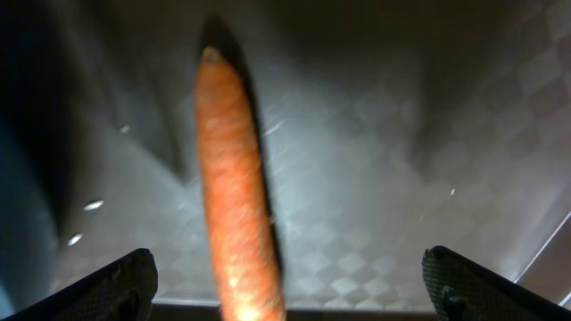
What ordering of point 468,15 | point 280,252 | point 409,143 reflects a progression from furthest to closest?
point 280,252 → point 409,143 → point 468,15

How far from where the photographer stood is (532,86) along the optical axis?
0.324 ft

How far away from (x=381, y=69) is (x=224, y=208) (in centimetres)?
6.8

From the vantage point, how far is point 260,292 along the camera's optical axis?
0.351 ft

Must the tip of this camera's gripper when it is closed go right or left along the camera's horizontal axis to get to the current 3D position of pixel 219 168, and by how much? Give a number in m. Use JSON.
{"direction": "left", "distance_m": 0.020}

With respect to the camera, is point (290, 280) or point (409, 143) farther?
point (290, 280)

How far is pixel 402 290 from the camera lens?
153 mm

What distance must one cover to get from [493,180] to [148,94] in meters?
0.137

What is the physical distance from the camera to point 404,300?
15.8 centimetres

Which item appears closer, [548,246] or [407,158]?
[407,158]

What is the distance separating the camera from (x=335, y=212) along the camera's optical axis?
125 millimetres

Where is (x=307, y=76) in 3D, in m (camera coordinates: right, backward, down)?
(0.007, -0.095, -0.028)

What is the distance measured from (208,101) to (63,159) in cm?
6.9

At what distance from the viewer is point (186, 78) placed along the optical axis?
0.095 meters

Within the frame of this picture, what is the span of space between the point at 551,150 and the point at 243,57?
122 millimetres

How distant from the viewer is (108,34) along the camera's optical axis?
87mm

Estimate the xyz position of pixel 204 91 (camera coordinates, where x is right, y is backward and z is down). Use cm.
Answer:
(-2.3, -8.2, -2.0)

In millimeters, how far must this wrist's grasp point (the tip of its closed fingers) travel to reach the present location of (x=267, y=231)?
15

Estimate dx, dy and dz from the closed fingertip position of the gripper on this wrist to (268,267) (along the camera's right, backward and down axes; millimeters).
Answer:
(-6, -12, 6)

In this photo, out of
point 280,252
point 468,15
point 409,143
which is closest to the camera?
point 468,15

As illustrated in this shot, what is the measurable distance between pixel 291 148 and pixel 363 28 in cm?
4.7

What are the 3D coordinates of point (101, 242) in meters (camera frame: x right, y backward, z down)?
(-0.085, -0.131, 0.037)

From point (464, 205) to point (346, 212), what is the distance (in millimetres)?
51

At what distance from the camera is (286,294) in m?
0.153

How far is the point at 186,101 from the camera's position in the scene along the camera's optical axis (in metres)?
0.099

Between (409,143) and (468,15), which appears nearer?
(468,15)

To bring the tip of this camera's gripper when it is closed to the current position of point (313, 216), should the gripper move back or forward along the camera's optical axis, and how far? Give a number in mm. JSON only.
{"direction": "forward", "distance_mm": 30}
